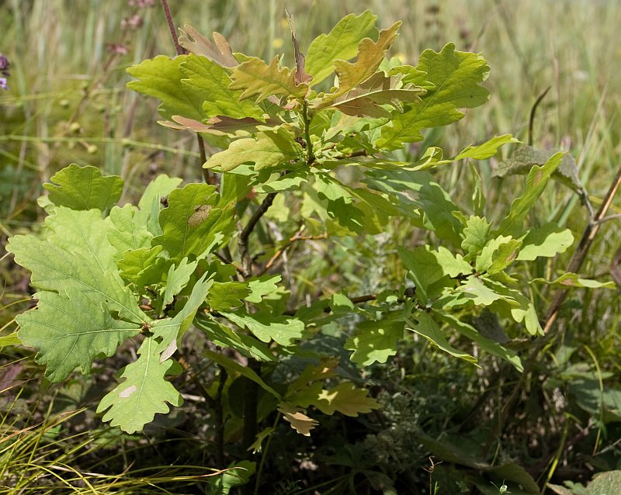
width across the lobed leaf at pixel x=71, y=331	6 centimetres
camera-to-yellow-green leaf at pixel x=256, y=152 distance	72 centimetres
width of the green oak leaf at pixel x=77, y=261	6 centimetres
the green oak leaf at pixel x=77, y=261 span	11 centimetres
